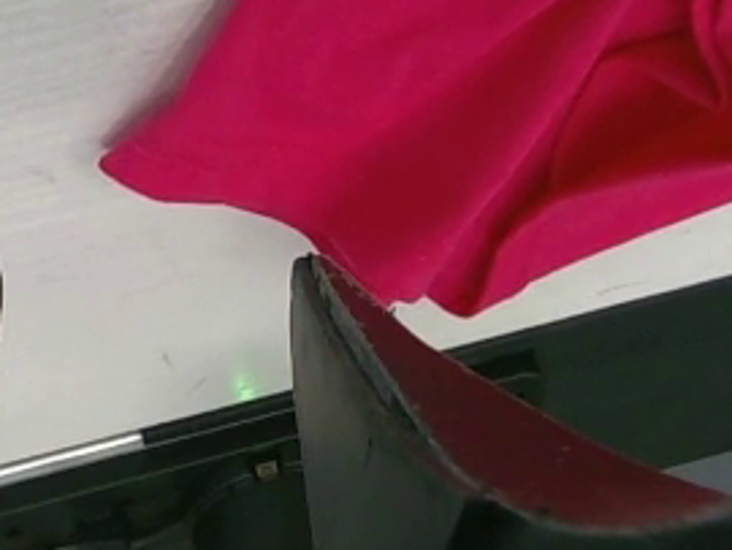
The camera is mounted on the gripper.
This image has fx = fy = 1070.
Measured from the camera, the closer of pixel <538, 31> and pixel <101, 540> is pixel <538, 31>.
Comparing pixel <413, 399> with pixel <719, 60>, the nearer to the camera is pixel <413, 399>.
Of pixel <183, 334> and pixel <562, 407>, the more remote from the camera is pixel <562, 407>.
